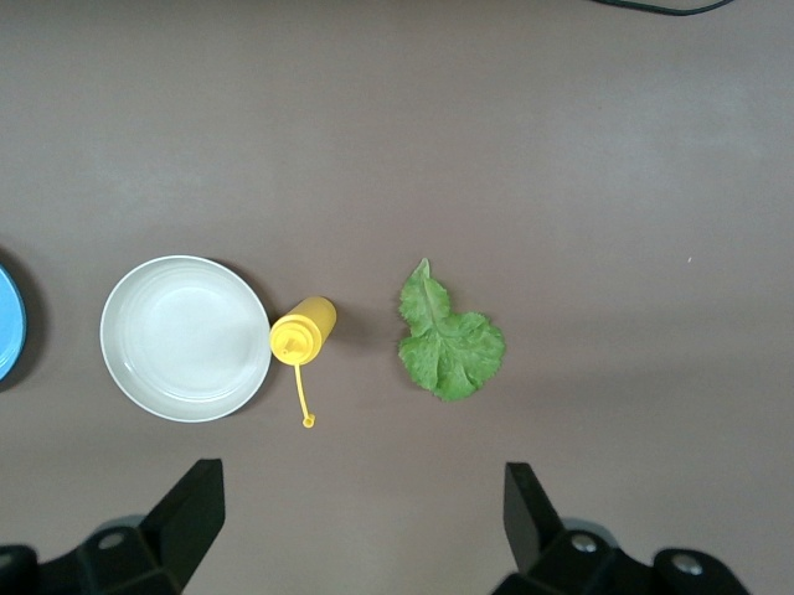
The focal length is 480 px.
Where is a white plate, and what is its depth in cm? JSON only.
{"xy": [186, 327], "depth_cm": 57.2}
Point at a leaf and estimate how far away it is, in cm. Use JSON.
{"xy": [453, 352], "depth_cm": 57.0}
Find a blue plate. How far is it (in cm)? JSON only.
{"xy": [13, 310], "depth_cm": 55.9}
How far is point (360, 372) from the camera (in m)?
0.588
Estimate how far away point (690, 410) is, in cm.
59.6
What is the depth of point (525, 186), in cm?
55.5
